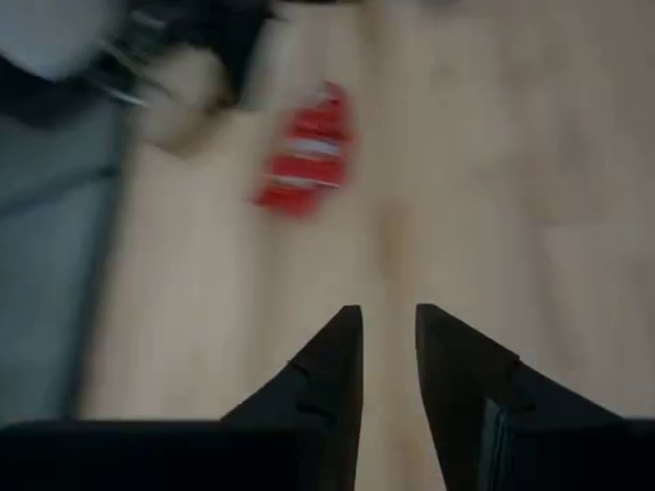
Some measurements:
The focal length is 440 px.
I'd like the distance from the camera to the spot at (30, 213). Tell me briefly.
The spot at (30, 213) sits 261.4 cm from the camera.
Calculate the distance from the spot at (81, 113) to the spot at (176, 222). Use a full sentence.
The spot at (81, 113) and the spot at (176, 222) sit about 271.9 cm from each other.
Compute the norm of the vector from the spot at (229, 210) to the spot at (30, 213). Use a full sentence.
The spot at (229, 210) and the spot at (30, 213) are 264.1 cm apart.
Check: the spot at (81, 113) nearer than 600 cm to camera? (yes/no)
Yes
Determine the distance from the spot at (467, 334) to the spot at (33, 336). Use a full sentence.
The actual distance between the spot at (467, 334) and the spot at (33, 336) is close to 255.0 cm.
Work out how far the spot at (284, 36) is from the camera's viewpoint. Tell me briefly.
The depth of the spot at (284, 36) is 60.3 cm.
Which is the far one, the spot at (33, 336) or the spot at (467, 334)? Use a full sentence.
Of the spot at (33, 336) and the spot at (467, 334), the one with the larger depth is the spot at (33, 336).
